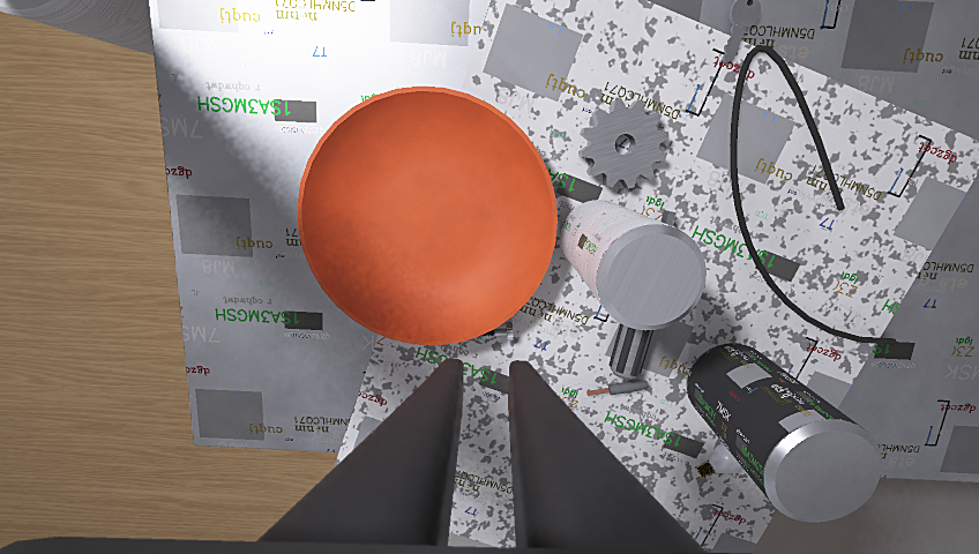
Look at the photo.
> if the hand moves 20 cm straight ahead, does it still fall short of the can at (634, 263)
No.
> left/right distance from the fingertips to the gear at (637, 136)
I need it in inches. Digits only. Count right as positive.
4.0
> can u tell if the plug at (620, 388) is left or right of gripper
right
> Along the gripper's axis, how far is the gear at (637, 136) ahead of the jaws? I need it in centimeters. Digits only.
22.5
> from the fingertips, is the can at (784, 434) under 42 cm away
Yes.
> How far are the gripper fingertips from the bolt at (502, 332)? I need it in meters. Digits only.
0.238
